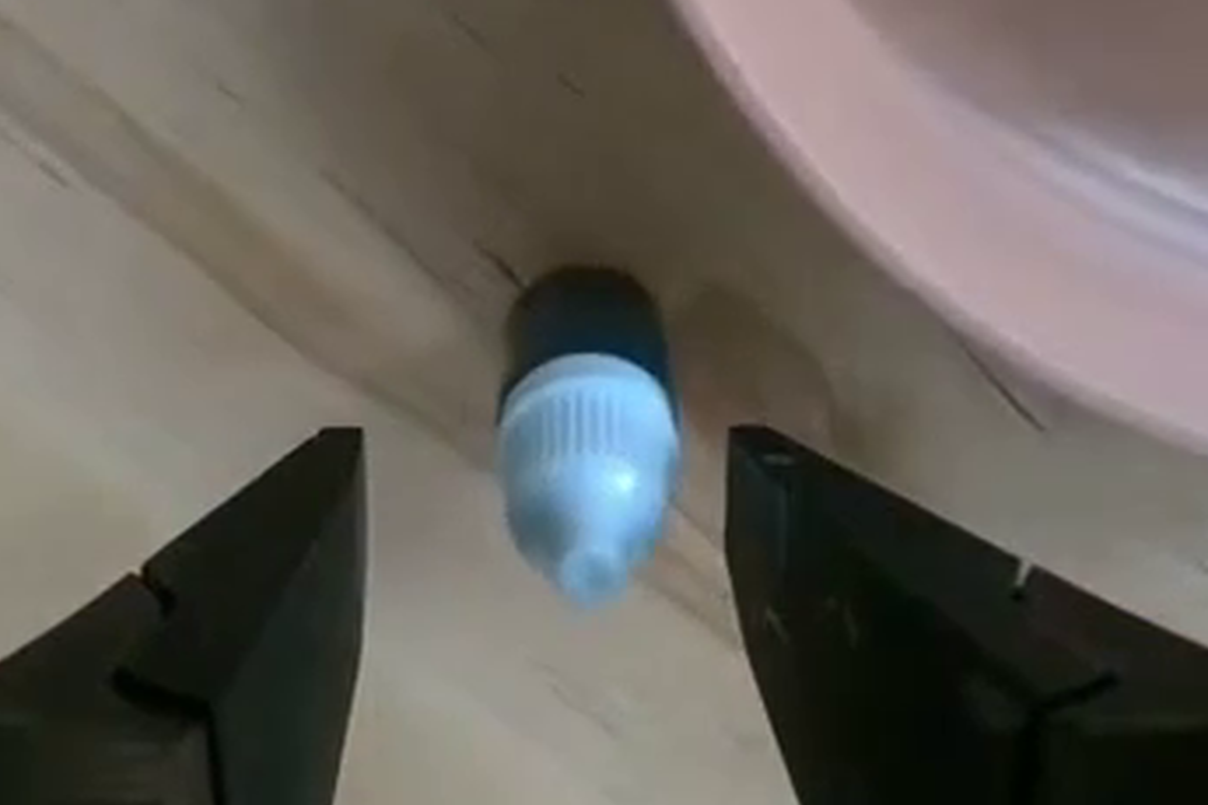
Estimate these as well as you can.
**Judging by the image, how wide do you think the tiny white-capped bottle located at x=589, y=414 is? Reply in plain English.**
roughly 0.016 m

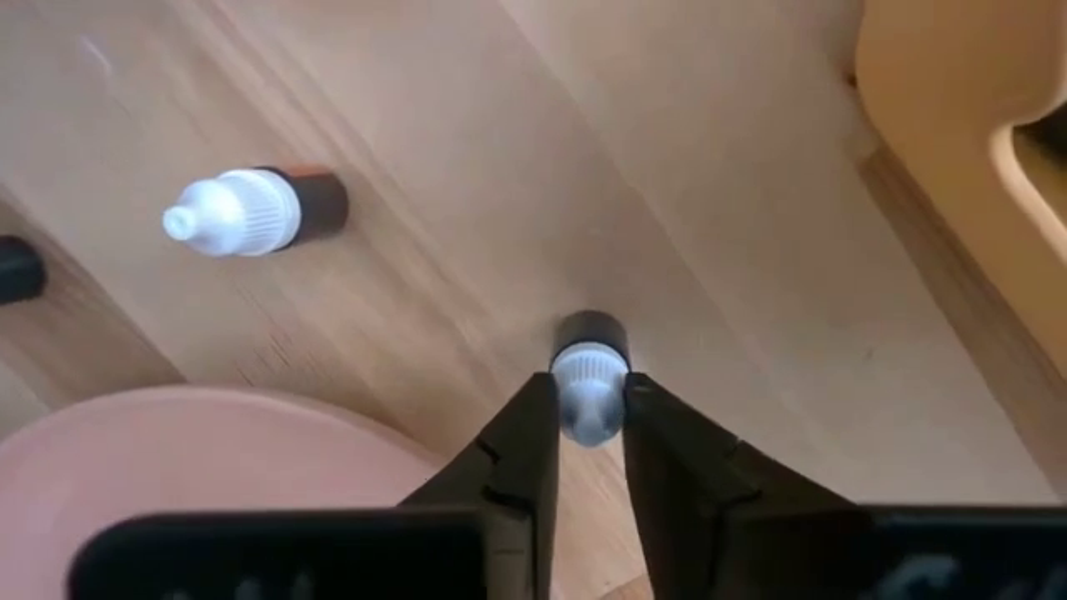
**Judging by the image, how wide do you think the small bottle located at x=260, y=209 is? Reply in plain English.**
roughly 0.018 m

